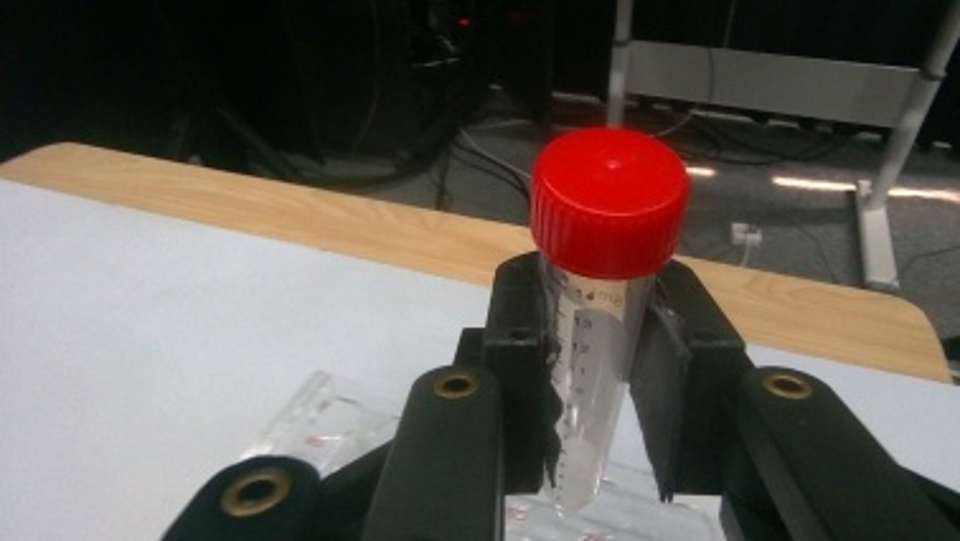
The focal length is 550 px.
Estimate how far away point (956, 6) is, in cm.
118.9
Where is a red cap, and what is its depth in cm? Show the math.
Position in the image: (608, 181)
Edge pixels: (535, 198), (684, 208)
Size in the image = √((684 − 535)² + (208 − 198)²) = 149 px
Actual size ≈ 1.6 cm
Depth = focal length × actual size ÷ size in the image = 550 × 1.6 ÷ 149 = 5.9 cm
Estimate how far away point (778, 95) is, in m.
1.474
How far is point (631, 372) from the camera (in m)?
0.089
